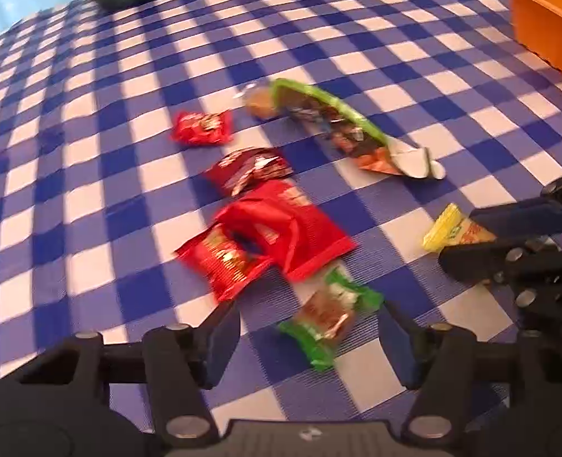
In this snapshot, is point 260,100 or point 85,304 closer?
point 85,304

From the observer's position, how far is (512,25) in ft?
1.162

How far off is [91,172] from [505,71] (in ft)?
1.108

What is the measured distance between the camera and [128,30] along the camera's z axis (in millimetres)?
406

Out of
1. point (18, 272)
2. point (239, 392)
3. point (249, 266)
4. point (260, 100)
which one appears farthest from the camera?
point (260, 100)

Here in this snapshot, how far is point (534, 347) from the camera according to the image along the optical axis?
3.09 inches

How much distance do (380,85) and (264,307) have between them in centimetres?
19.4

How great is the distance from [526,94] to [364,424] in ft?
1.031

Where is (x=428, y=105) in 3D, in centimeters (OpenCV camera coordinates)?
(10.4, -8.7, 27.4)

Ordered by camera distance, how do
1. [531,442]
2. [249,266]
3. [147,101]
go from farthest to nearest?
[147,101], [249,266], [531,442]

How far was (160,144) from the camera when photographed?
0.891 ft

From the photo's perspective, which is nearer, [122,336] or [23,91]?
[122,336]

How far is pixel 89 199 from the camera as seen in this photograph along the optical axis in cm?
24.5

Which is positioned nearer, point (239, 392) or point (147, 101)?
point (239, 392)

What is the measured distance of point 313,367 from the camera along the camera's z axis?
17.1 centimetres

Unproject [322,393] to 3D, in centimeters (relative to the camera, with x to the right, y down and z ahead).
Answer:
(1.7, 6.9, 16.4)

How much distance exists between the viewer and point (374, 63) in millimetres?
313

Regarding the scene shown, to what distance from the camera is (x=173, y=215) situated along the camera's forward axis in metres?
0.231

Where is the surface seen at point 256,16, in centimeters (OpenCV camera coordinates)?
(-2.8, -21.5, 38.5)

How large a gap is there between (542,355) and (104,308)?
0.192 metres

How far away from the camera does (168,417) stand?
0.065 metres

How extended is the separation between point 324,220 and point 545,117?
0.663ft

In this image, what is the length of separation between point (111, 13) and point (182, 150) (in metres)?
0.333
